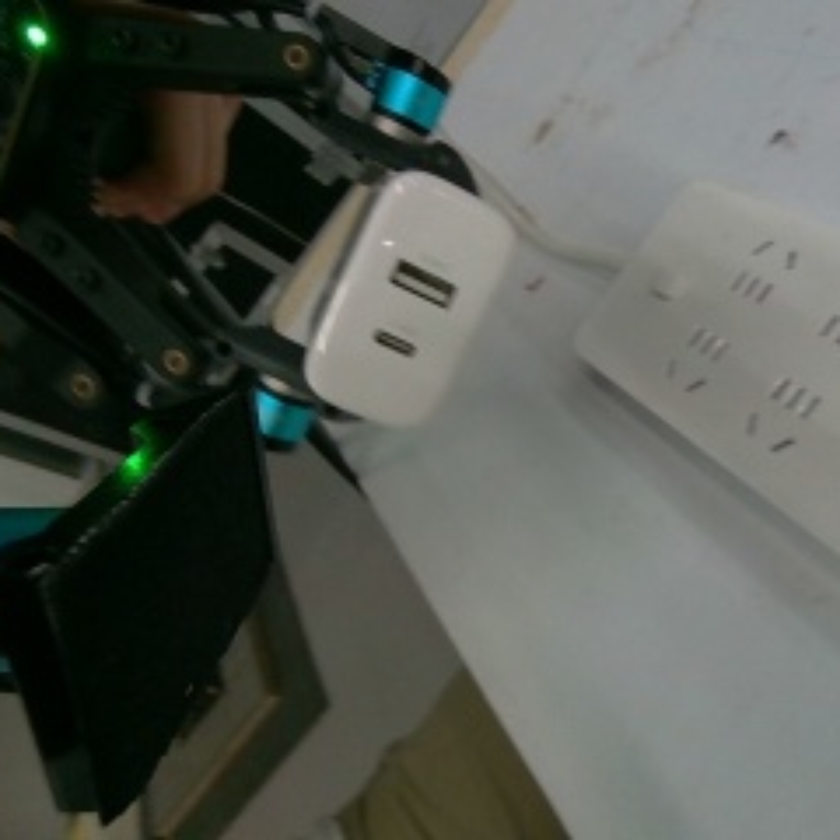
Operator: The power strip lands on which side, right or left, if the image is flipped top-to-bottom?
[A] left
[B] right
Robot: B
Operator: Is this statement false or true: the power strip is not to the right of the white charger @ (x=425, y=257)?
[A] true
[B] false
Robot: B
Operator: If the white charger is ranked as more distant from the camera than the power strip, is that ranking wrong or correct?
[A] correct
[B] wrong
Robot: B
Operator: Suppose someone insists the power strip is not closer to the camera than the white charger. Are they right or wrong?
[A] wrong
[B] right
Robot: B
